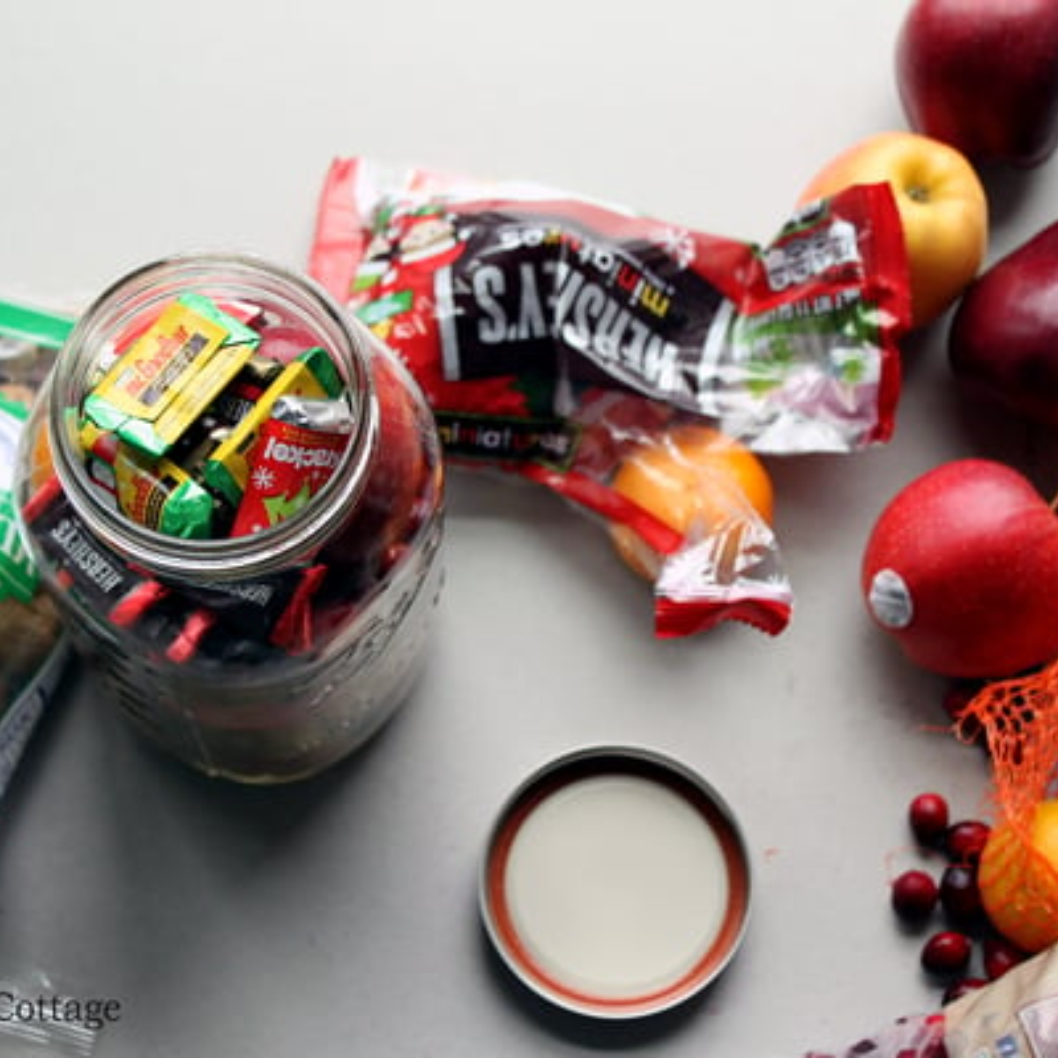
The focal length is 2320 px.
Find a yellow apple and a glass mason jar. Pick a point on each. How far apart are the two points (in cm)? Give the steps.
Yellow apple: at (921, 210), depth ≈ 77.0 cm
Glass mason jar: at (234, 593), depth ≈ 65.1 cm
Difference in the image plane ≈ 25.0 cm
Depth difference = 77.0 - 65.1 = 11.9 cm
Total distance = √(difference in the image plane² + depth difference²) = √(25.0² + 11.9²) = 27.7 cm
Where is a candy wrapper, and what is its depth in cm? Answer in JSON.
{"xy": [628, 345], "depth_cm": 77.4}
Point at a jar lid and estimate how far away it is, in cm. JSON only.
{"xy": [614, 884], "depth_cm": 75.3}
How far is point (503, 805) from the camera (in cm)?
75.2
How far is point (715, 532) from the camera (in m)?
0.76
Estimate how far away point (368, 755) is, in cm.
77.4
